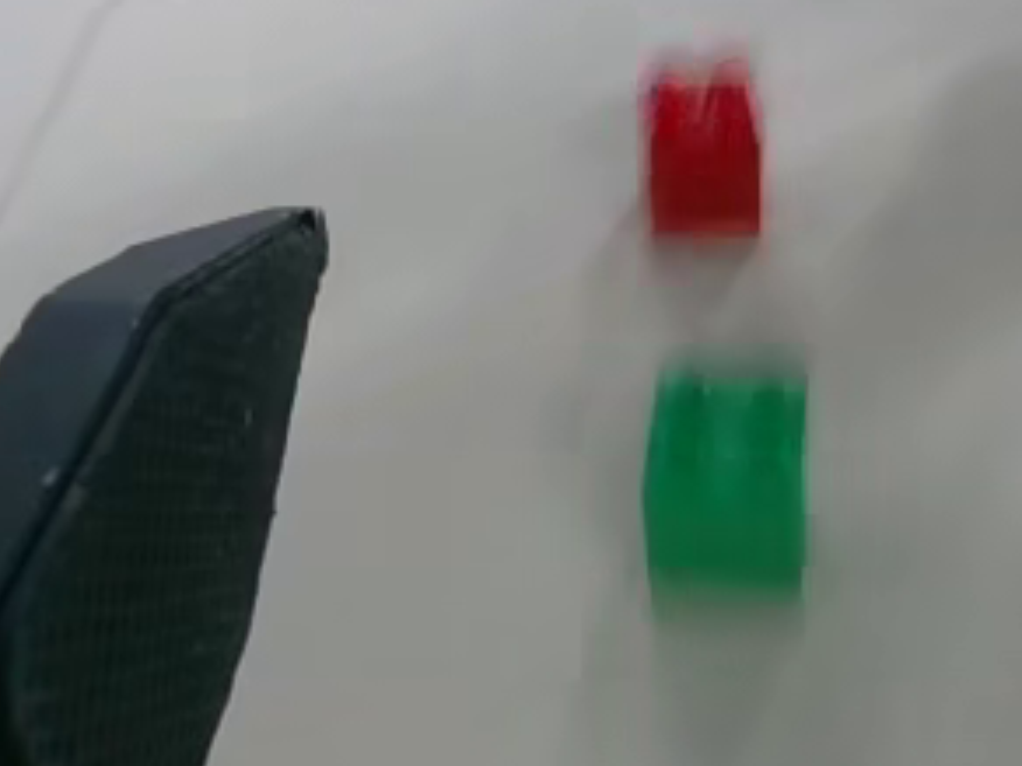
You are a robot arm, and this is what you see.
Query: Set the gripper width for the red cube at pixel (701, 145): how wide is it?
Result: ~2.9 centimeters
Query: How long is it, the red cube at pixel (701, 145)?
Result: ~4.6 centimeters
Query: Pick the farther one: the red cube at pixel (701, 145) or the green cube at pixel (729, 473).
Result: The red cube
